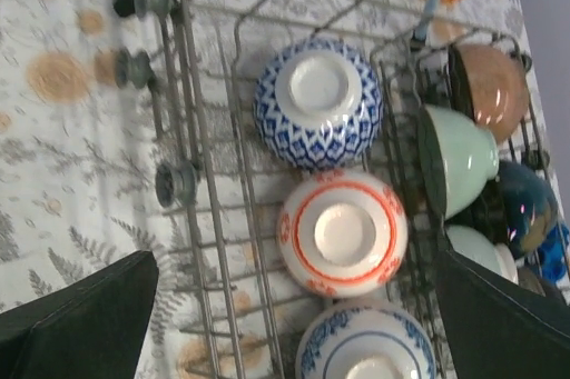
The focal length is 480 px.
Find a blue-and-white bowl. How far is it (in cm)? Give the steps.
Pixel: (320, 109)
Edge pixels: (304, 40), (330, 168)
Apparent size = √((330 − 304)² + (168 − 40)²) = 131 px
Real size ≈ 10.7 cm
Depth = focal length × real size ÷ apparent size = 480 × 10.7 ÷ 131 = 39.2 cm
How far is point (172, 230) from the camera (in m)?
0.374
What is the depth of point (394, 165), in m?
0.539
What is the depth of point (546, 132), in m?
0.794
